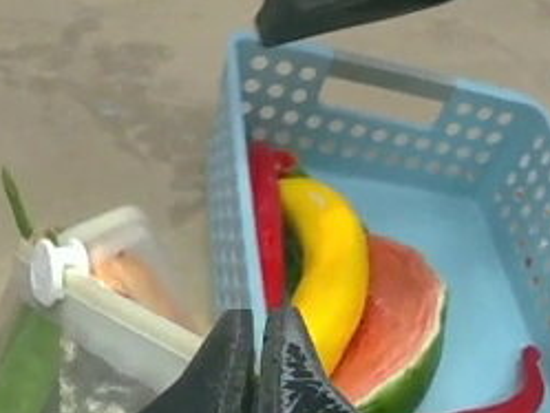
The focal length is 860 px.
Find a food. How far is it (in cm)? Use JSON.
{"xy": [330, 297], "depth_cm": 40.9}
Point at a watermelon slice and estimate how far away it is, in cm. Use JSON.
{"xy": [383, 374], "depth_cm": 39.4}
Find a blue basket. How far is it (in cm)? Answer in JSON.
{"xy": [482, 186], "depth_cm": 56.3}
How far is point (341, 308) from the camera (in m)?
0.408
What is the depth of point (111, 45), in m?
0.574
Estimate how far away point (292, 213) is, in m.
0.457
